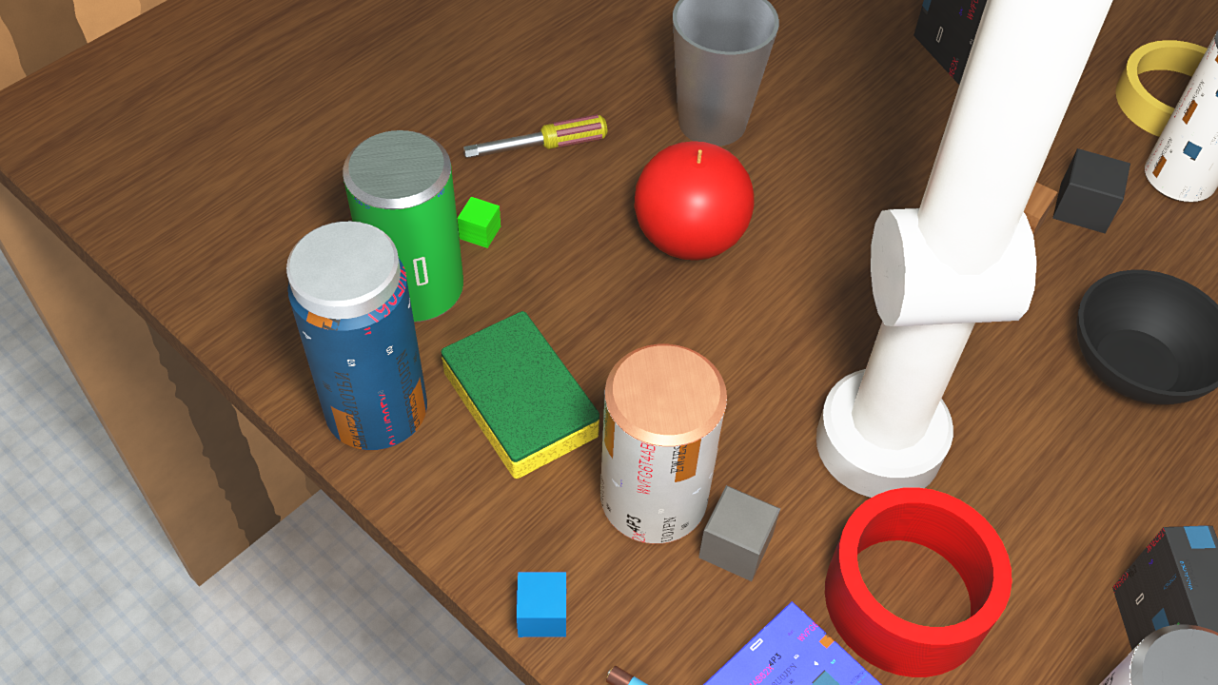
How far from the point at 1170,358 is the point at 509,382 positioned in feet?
1.460

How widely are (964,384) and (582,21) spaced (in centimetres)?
44.2

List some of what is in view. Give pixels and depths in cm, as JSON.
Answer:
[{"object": "jar", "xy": [358, 333], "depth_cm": 67.0}, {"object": "block", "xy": [1091, 190], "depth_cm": 87.1}]

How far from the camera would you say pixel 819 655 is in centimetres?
67.3

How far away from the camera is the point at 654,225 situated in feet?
2.728

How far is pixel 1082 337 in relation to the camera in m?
0.794

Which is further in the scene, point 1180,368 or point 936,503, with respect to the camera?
point 1180,368

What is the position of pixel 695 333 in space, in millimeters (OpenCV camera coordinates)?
(59, -6, 835)

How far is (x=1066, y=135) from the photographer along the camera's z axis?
0.957 m

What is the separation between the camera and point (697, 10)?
2.960 ft

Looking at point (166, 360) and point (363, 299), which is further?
point (166, 360)

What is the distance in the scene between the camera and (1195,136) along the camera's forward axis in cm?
86.9

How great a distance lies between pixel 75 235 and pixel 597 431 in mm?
404

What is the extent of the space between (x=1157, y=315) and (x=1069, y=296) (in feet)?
0.192

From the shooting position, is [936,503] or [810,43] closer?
[936,503]

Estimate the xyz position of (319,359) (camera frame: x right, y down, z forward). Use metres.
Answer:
(-0.164, 0.009, 0.696)

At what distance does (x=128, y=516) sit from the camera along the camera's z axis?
1.653 metres

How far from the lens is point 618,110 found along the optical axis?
3.148 ft
